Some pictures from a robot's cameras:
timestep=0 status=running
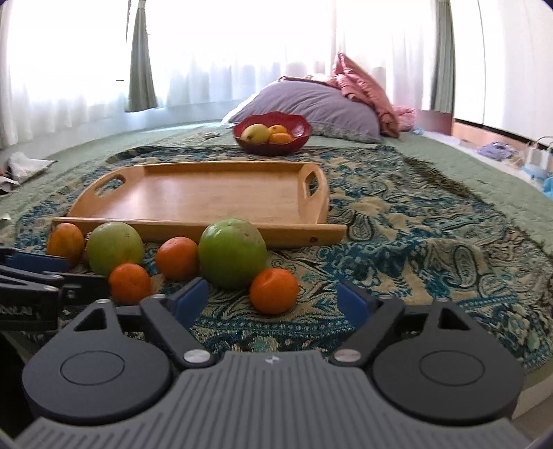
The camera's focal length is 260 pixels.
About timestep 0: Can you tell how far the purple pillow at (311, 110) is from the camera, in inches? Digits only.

38.1

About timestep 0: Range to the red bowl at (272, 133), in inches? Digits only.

26.6

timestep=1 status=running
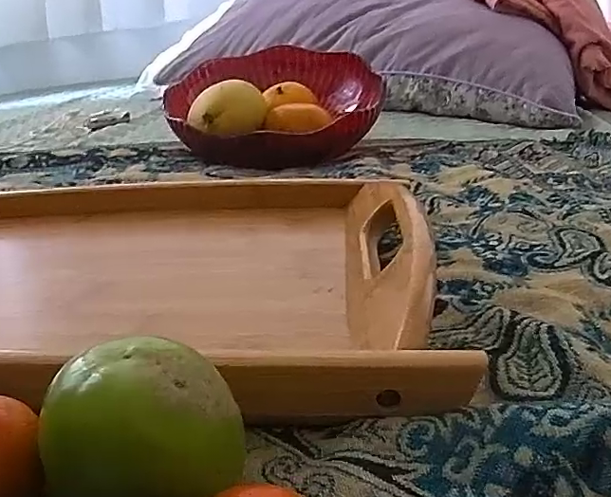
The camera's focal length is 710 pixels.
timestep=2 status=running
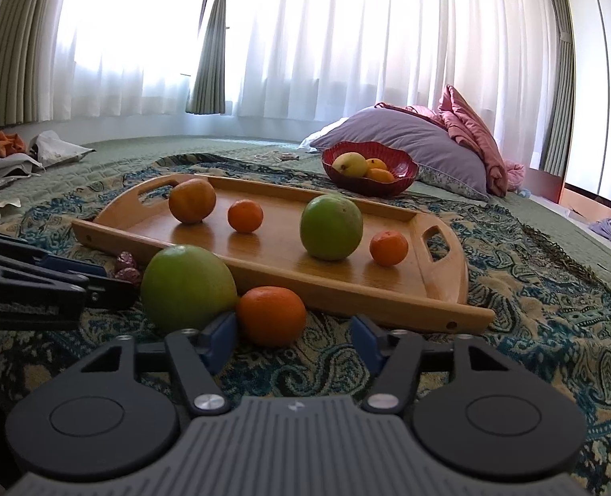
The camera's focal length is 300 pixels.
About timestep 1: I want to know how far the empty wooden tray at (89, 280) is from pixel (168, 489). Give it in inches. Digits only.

7.8

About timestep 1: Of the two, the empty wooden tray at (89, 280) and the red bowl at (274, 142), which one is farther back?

red bowl

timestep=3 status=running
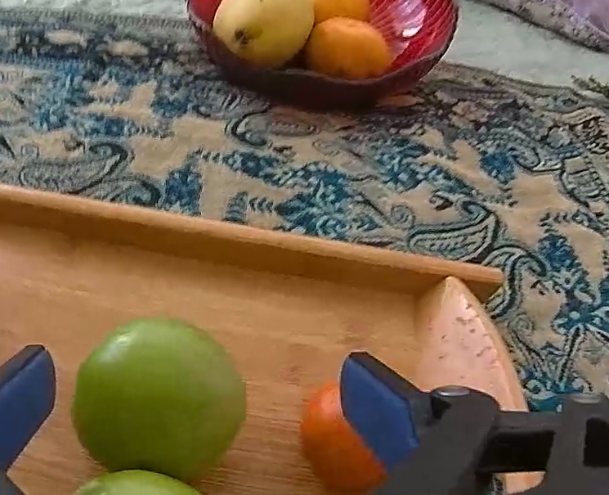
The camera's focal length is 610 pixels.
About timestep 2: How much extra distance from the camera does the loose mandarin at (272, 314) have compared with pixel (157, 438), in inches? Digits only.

4.3

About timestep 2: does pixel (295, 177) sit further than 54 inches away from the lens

No.

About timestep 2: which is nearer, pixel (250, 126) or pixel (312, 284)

pixel (312, 284)

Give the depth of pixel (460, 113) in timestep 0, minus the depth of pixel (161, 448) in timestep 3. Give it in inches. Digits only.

41.7

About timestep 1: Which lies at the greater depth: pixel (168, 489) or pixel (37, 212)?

pixel (37, 212)

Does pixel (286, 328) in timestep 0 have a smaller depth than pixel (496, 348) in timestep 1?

Yes.

